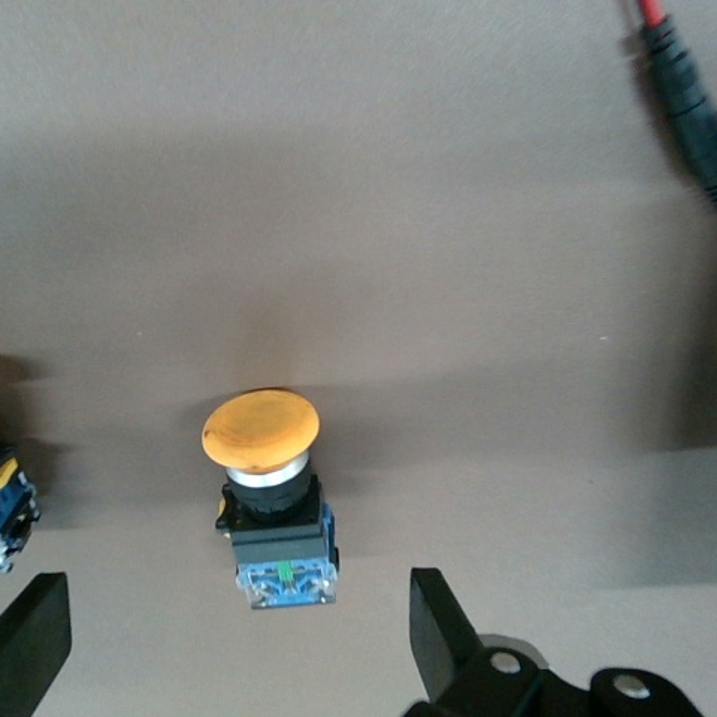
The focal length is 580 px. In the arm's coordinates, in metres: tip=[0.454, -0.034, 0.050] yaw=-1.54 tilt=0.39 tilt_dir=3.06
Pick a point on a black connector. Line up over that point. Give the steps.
Black connector: pixel (701, 138)
Going straight down, the gripper lands at: (252, 506)
Gap right in the picture ≈ 0.128 m
Gap up in the picture ≈ 0.110 m
Picture right, in the arm's axes = (cos(yaw), sin(yaw)) = (cos(-1.54), sin(-1.54)) = (0.031, -1.000)
Picture up, in the arm's axes = (-sin(yaw), cos(yaw)) = (1.000, 0.031)
Move = gap right · picture right + gap up · picture up = 0.128 · (0.031, -1.000) + 0.110 · (1.000, 0.031) = (0.114, -0.125) m
Target = tip + move = (0.454, -0.034) + (0.114, -0.125) = (0.568, -0.159) m
Distance to move = √(0.114² + (-0.125)²) = 0.169 m
Lined up to begin with (within 0.02 m)? 0.169 ≥ 0.02, so no
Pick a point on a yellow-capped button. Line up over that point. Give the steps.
Yellow-capped button: pixel (266, 426)
Going straight down, the gripper lands at: (252, 506)
Gap right in the picture ≈ 0.006 m
Gap up in the picture ≈ 0.028 m
Picture right, in the arm's axes = (cos(yaw), sin(yaw)) = (cos(-1.54), sin(-1.54)) = (0.031, -1.000)
Picture up, in the arm's axes = (-sin(yaw), cos(yaw)) = (1.000, 0.031)
Move = gap right · picture right + gap up · picture up = 0.006 · (0.031, -1.000) + 0.028 · (1.000, 0.031) = (0.028, -0.005) m
Target = tip + move = (0.454, -0.034) + (0.028, -0.005) = (0.482, -0.039) m
Distance to move = √(0.028² + (-0.005)²) = 0.028 m
Lined up to begin with (within 0.02 m)? 0.028 ≥ 0.02, so no
